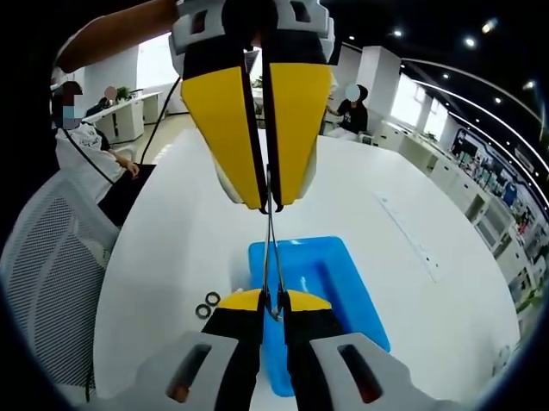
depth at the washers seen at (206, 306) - 0.182 meters.
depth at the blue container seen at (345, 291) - 0.197 meters.
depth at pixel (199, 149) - 0.506 meters.
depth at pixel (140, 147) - 2.179 meters.
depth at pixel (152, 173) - 0.378 meters.
